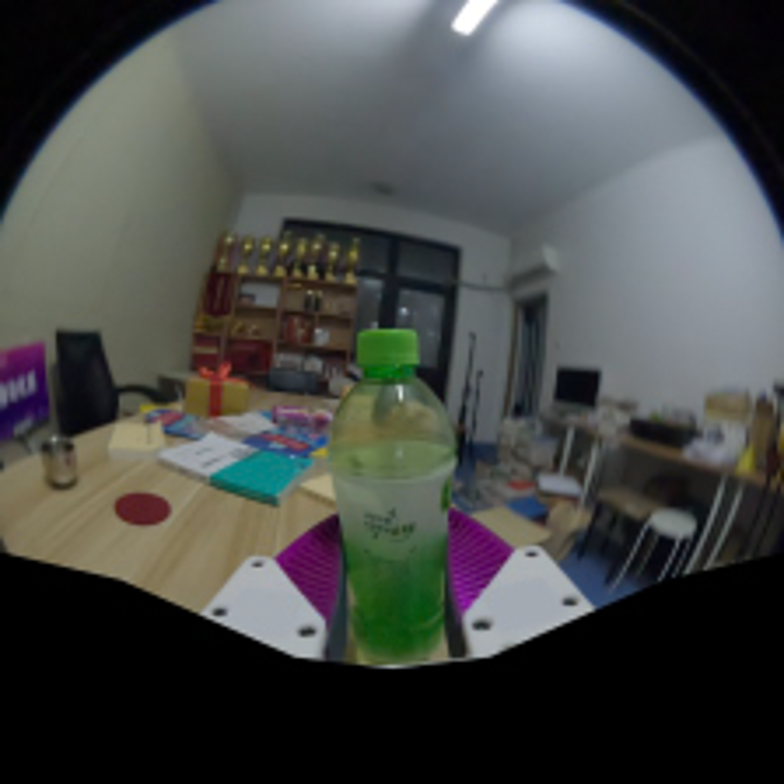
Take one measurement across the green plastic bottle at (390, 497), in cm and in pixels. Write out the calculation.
Actual size ≈ 4.0 cm
Edge pixels: (337, 497), (449, 497)
Size in the image = 449 − 337 = 112 px
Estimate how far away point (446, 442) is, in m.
0.10
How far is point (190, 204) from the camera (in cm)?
192.0
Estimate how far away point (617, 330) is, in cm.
195.2
